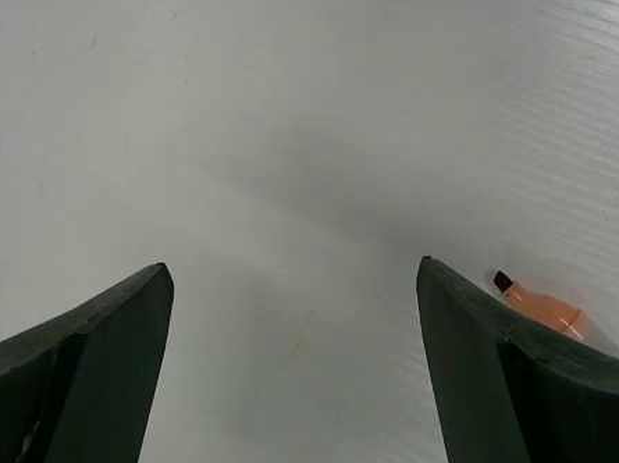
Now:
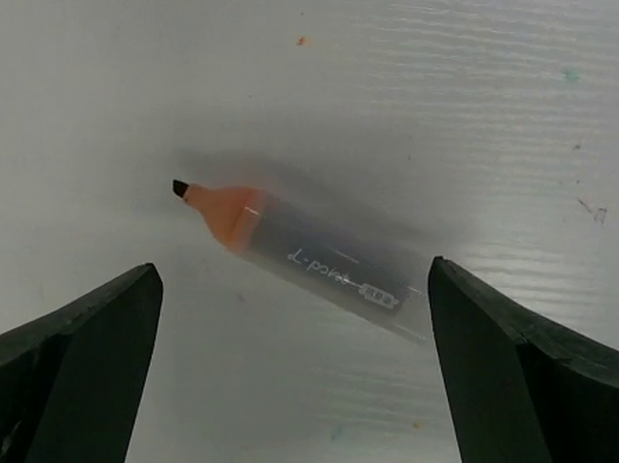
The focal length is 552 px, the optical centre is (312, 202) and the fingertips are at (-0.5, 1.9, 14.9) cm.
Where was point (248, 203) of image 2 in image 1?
[572, 324]
